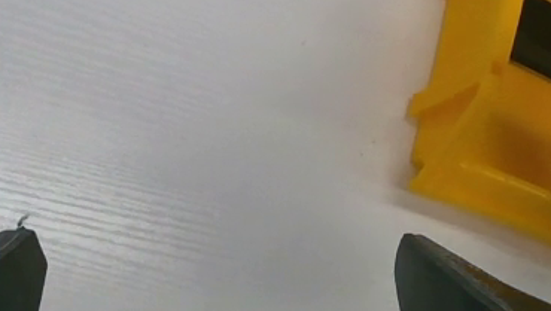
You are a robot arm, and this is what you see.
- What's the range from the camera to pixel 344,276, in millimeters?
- 351 mm.
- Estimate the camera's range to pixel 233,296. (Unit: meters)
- 0.327 m.
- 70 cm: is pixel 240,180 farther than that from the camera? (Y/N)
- N.
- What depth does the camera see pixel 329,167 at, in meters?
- 0.362 m.
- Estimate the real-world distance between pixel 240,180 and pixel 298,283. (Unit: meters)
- 0.062 m.
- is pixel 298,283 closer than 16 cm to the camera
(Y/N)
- N.
